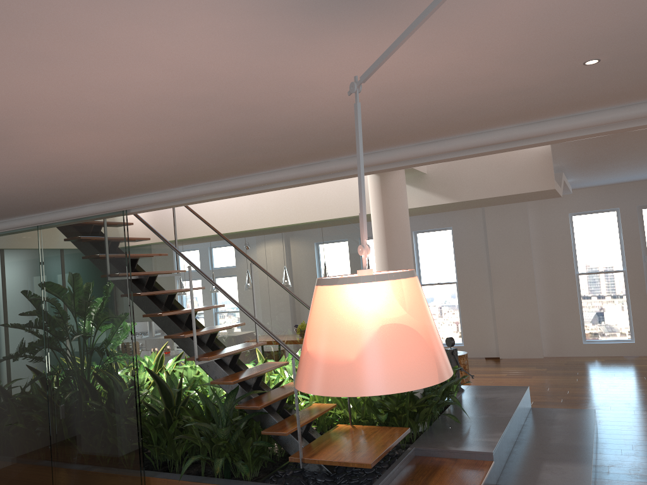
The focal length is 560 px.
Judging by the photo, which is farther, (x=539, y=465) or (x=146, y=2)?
(x=539, y=465)

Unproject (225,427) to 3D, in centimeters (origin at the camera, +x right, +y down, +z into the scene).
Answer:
(-68, 128, 386)

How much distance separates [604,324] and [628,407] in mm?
3308

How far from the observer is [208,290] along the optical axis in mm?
6742

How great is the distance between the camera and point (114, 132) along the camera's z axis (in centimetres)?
224

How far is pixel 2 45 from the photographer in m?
1.40

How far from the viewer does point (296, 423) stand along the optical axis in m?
3.89

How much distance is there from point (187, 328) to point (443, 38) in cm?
345

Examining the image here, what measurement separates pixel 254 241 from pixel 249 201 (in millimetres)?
471

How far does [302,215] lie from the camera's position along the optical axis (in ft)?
19.7

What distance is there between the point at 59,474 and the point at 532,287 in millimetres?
7520

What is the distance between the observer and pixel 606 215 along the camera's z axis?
29.7 feet

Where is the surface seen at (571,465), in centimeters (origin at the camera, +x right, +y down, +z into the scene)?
(182, 163, 411)

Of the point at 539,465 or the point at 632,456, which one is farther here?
the point at 632,456

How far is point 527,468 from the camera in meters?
4.12

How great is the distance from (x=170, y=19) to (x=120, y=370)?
10.6ft

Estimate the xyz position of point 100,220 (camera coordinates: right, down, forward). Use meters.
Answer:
(-1.63, -0.16, 4.11)

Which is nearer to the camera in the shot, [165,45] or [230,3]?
[230,3]

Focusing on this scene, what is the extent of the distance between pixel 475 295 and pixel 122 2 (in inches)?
365

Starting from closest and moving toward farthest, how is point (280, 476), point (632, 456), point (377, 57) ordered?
point (377, 57) → point (280, 476) → point (632, 456)

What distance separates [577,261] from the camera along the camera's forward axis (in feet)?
30.3

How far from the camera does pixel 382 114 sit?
91.6 inches

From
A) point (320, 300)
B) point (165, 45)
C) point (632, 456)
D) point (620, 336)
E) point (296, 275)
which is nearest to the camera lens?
point (320, 300)
